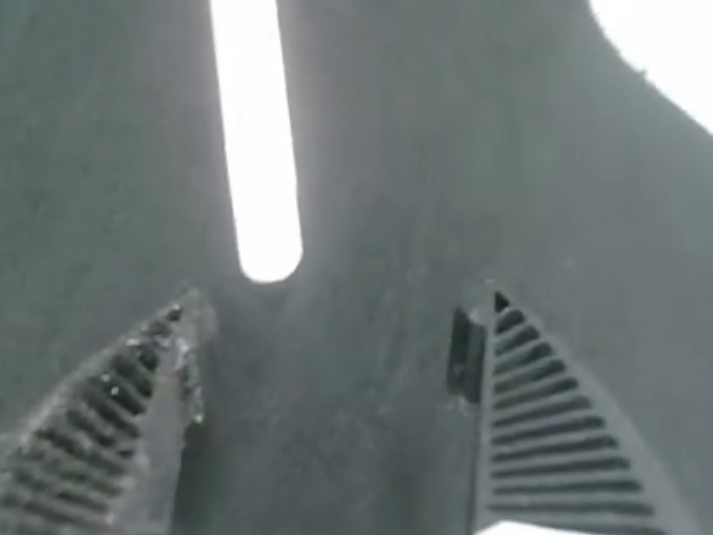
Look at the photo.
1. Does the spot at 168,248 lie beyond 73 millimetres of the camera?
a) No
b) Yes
b
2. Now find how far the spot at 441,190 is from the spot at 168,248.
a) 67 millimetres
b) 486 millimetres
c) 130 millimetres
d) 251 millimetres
a
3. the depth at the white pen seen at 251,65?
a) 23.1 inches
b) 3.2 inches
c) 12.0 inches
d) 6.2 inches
d
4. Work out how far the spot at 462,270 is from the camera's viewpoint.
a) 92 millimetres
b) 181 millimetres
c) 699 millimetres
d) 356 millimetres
b
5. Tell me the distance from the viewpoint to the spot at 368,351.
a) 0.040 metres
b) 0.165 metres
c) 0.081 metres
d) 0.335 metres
b
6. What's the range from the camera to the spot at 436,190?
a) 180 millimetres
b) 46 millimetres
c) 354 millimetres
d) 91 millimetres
a
